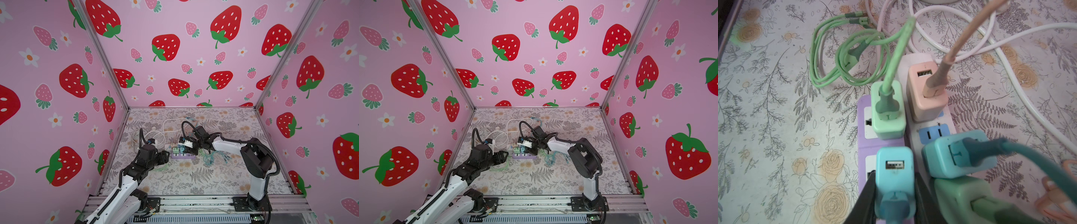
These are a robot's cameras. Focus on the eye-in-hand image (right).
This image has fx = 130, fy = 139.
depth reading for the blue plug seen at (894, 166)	0.083 m
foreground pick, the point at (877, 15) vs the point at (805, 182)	the point at (805, 182)
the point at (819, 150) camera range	0.157 m
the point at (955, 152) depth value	0.082 m
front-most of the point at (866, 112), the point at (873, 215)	the point at (873, 215)
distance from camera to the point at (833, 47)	0.206 m
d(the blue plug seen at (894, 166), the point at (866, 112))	0.074 m
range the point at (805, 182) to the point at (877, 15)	0.265 m
